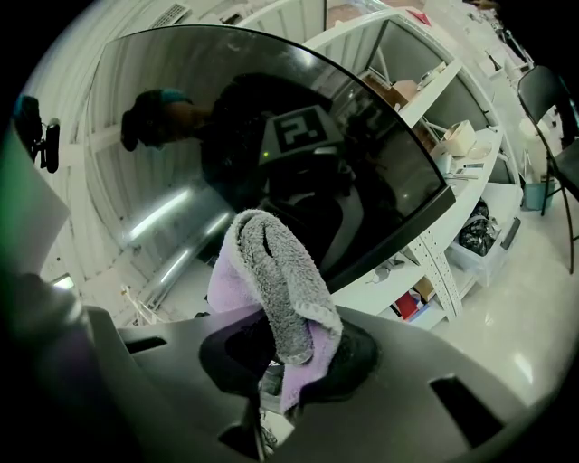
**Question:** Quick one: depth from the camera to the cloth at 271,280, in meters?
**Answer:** 0.075

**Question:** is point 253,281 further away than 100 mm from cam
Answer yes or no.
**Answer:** no

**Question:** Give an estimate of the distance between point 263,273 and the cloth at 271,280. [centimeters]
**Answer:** 0.6

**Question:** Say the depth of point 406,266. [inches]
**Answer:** 18.6

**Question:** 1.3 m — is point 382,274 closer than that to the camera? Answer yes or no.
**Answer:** yes

